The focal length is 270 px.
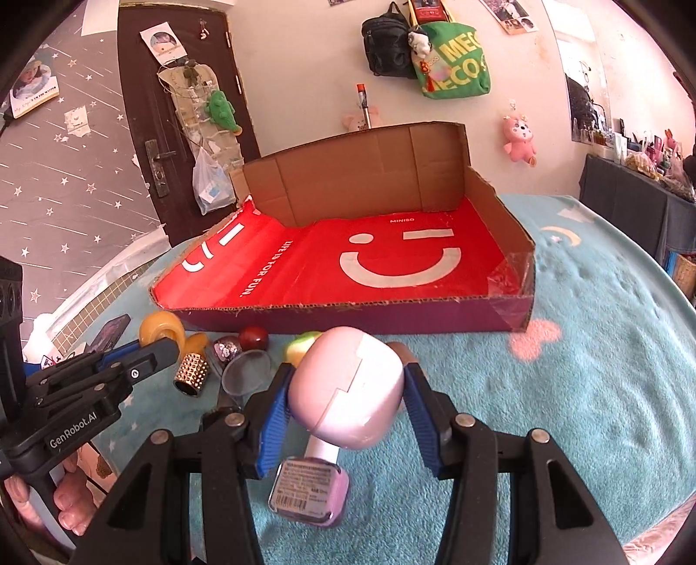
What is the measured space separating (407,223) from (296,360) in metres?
0.277

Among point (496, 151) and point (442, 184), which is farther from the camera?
point (496, 151)

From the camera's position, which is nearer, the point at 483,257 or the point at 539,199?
the point at 483,257

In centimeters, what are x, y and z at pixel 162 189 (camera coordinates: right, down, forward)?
(-75.4, -45.6, 81.8)

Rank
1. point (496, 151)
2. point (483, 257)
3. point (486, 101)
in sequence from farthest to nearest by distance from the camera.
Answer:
1. point (496, 151)
2. point (486, 101)
3. point (483, 257)

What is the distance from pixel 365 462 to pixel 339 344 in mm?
73

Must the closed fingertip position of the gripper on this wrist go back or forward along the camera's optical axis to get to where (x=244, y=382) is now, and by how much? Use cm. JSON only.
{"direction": "forward", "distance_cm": 2.2}

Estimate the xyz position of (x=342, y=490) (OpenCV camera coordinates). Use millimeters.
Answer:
(-3, 91, 106)

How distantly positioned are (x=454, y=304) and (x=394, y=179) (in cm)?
27.1

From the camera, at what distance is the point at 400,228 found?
1.158ft

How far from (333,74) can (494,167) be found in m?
0.932

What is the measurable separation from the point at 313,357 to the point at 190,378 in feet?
0.454

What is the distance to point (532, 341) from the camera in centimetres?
15.8

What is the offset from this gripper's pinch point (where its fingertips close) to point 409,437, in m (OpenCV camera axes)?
(0.033, 0.039, 0.003)

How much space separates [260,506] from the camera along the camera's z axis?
0.360ft

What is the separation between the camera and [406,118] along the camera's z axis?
104.8cm

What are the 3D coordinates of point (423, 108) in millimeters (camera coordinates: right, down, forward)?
(357, -919, 988)

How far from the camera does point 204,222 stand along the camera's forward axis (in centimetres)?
106.1

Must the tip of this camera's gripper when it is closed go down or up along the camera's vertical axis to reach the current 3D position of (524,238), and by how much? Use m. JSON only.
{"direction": "up", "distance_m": 0.078}

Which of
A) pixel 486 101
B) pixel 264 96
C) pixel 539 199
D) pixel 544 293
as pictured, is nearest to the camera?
pixel 544 293

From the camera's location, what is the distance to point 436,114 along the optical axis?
0.989 meters

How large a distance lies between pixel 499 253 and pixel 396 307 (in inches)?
4.79

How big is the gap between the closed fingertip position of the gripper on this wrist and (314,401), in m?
0.040

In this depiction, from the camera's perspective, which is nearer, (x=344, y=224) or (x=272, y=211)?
(x=344, y=224)

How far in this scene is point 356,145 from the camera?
33.6 centimetres

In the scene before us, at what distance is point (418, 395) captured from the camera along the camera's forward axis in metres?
0.089

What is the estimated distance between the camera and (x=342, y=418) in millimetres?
90
